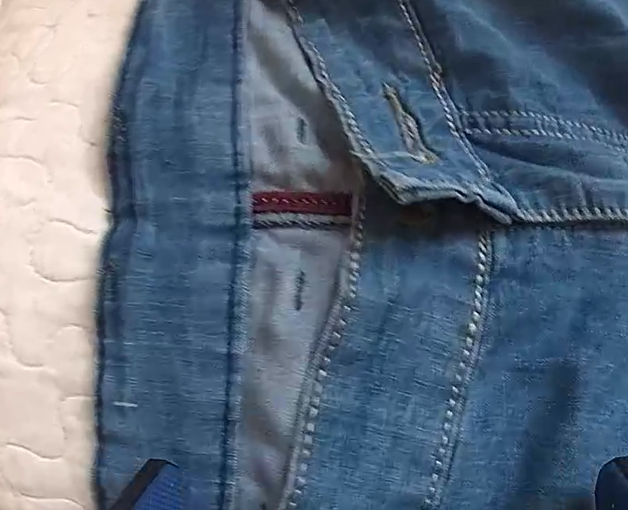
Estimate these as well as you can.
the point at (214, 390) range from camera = 111 millimeters.
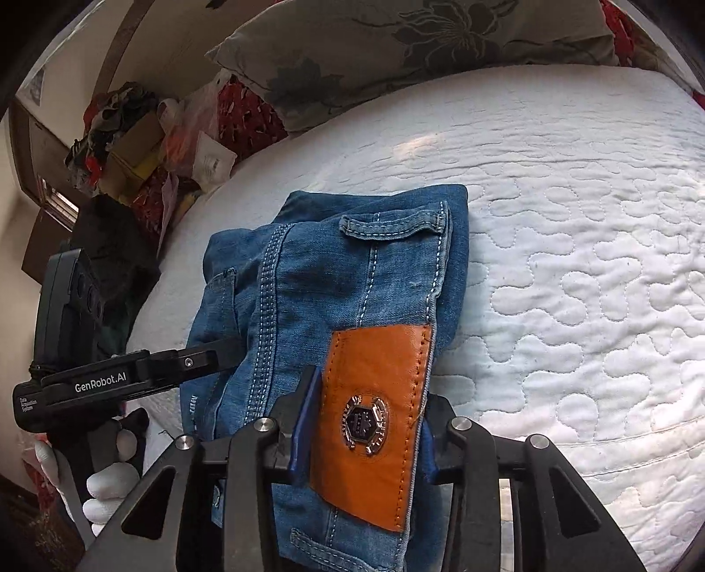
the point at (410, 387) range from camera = 91 millimeters.
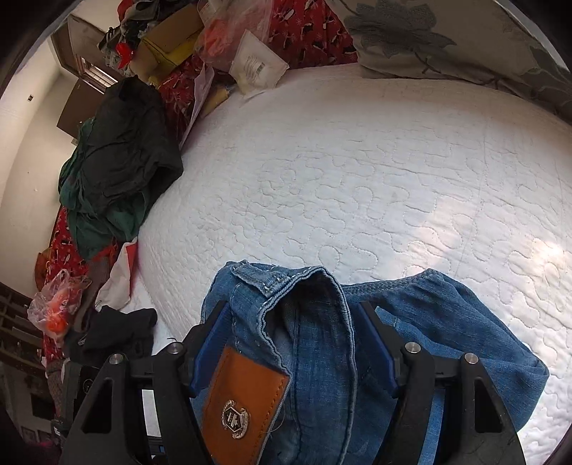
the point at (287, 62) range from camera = 391 millimeters.
